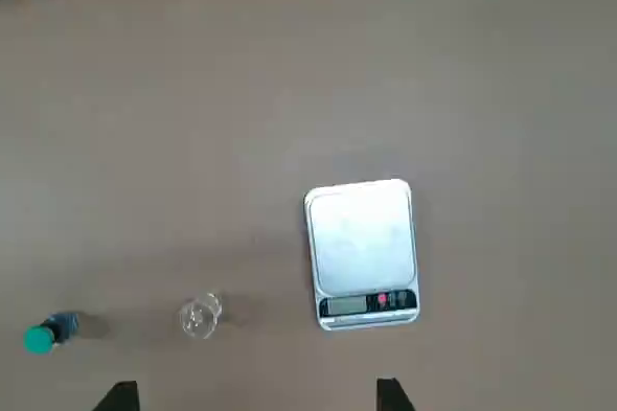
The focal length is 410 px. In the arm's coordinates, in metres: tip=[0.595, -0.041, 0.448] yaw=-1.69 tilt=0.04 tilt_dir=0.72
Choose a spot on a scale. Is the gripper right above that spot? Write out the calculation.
Scale: pixel (360, 223)
Spot straight below the gripper: (287, 250)
Offset right in the image ~ 0.100 m
Offset up in the image ~ 0.040 m
Image right, in the arm's axes = (cos(yaw), sin(yaw)) = (cos(-1.69), sin(-1.69)) = (-0.119, -0.993)
Image up, in the arm's axes = (-sin(yaw), cos(yaw)) = (0.993, -0.119)
Move = offset right * image right + offset up * image up = 0.100 * (-0.119, -0.993) + 0.040 * (0.993, -0.119) = (0.028, -0.104) m
Goal = tip + move = (0.595, -0.041) + (0.028, -0.104) = (0.623, -0.145) m
Length of the move = sqrt(0.028**2 + (-0.104)**2) = 0.108 m
Lined up (within 0.02 m)? 0.108 >= 0.02, so no
